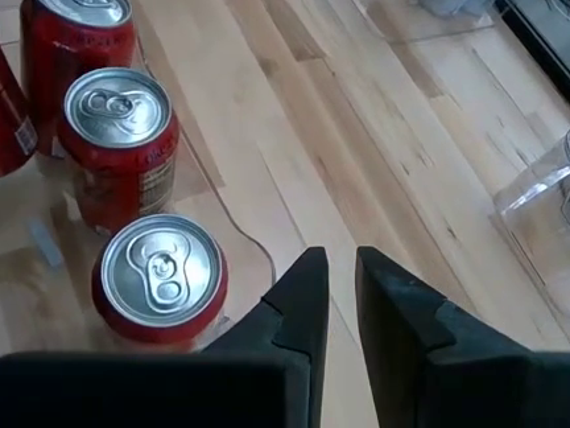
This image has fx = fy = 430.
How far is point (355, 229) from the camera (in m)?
0.389
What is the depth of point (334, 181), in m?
0.406
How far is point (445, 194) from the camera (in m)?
0.438
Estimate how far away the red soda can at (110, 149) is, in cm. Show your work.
True span ≈ 5.7 cm
Endpoints: (73, 160), (178, 130)
Apparent span = sqrt((178 - 73)^2 + (160 - 130)^2) = 109 px
Depth = focal length * true span / apparent span = 430 * 5.7 / 109 = 22.5 cm
